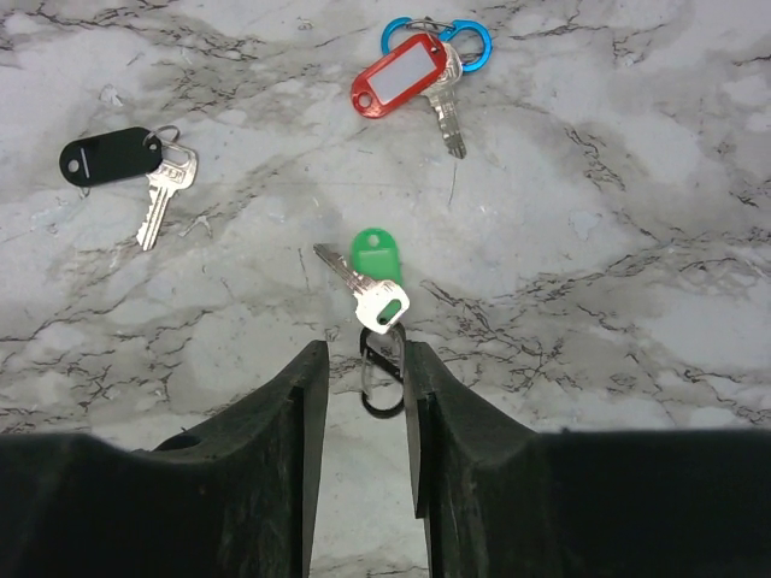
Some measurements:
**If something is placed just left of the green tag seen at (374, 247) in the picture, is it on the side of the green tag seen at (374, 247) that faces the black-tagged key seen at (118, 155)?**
yes

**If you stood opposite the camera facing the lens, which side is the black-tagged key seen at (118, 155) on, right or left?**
right

